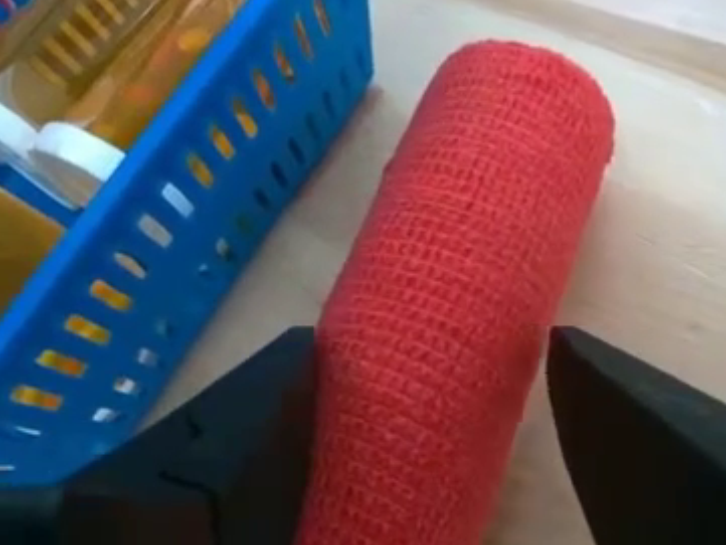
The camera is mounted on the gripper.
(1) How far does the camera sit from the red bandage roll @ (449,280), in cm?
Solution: 10.0
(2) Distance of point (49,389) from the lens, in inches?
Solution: 4.6
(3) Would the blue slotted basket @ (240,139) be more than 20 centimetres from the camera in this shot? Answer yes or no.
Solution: no
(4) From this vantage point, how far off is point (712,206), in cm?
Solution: 13.1
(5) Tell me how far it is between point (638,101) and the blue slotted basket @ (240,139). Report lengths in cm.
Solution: 8.9
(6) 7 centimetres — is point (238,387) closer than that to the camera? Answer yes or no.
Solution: no
